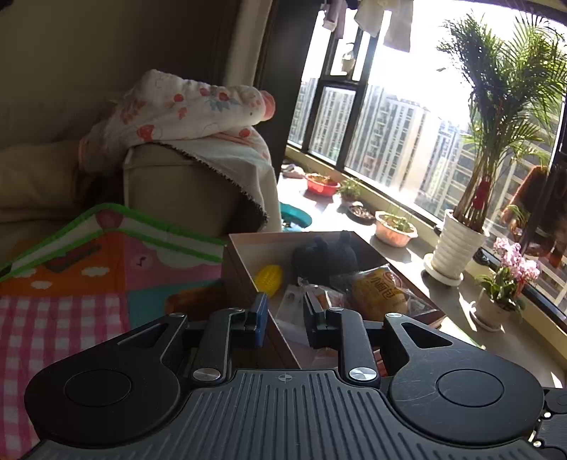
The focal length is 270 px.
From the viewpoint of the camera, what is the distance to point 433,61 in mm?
1680

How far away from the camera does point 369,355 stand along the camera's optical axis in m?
0.070

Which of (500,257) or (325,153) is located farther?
(325,153)

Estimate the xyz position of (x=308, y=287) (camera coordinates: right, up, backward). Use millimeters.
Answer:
(26, -58, -285)

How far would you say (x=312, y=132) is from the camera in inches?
123.56

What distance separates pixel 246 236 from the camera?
0.316 metres

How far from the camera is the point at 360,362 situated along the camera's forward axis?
0.066 metres

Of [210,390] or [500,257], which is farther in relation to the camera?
[500,257]

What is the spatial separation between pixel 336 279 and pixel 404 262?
5.058ft

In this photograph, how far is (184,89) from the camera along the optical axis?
41.4cm

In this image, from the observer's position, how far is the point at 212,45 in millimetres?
691

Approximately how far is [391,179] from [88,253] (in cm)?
250.5

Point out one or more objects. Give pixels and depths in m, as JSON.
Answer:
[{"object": "yellow toy", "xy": [270, 280], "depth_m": 0.313}, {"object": "pink box", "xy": [248, 280], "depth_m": 0.247}, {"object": "black plush", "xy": [324, 253], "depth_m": 0.322}, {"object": "floral blanket", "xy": [184, 117], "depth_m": 0.404}]

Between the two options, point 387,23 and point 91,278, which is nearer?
point 91,278

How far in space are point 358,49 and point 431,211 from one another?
1784 mm

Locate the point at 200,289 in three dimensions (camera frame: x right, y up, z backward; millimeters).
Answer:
(-102, -69, -308)

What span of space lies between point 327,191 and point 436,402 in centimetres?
245.9

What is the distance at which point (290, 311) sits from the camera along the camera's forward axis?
0.946 ft
